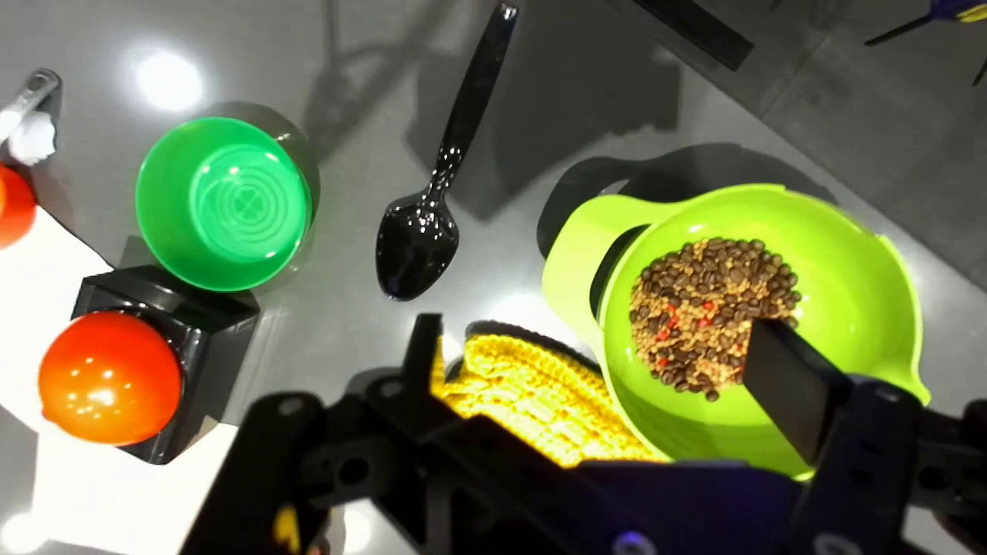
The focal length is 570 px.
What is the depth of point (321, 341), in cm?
45.5
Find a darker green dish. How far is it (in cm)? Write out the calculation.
Position in the image: (247, 204)
Edges: (161, 264), (280, 145)
Apparent size = √((280 − 161)² + (264 − 145)²) = 168 px
Actual size ≈ 12.1 cm
Distance from the camera = focal length × actual size / apparent size = 570 × 12.1 / 168 = 41.1 cm
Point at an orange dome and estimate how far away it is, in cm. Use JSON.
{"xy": [111, 378], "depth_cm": 34.4}
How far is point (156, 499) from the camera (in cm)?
47.3
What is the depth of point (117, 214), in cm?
45.1
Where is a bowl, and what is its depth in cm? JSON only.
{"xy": [855, 285], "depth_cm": 39.7}
